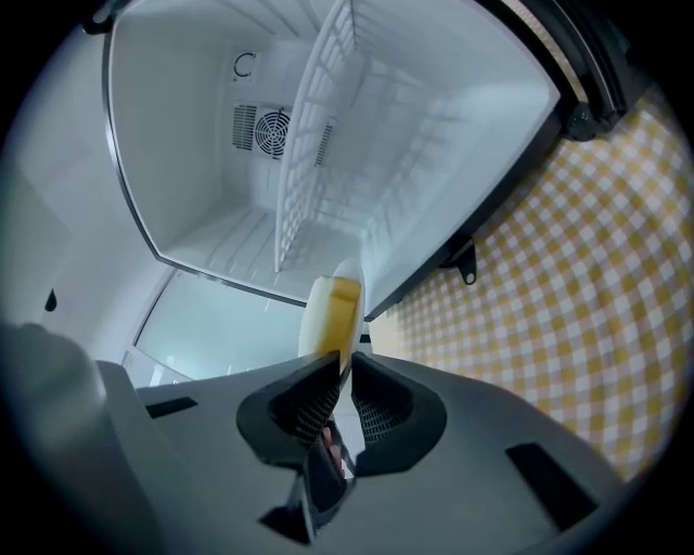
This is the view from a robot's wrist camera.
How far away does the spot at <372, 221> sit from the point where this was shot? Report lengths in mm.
362 mm
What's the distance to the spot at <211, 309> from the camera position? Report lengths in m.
1.148 m
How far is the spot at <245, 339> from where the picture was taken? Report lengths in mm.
1141 mm
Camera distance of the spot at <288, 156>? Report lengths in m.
0.135 m
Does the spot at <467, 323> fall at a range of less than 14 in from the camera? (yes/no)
yes
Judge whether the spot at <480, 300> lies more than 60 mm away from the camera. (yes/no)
yes
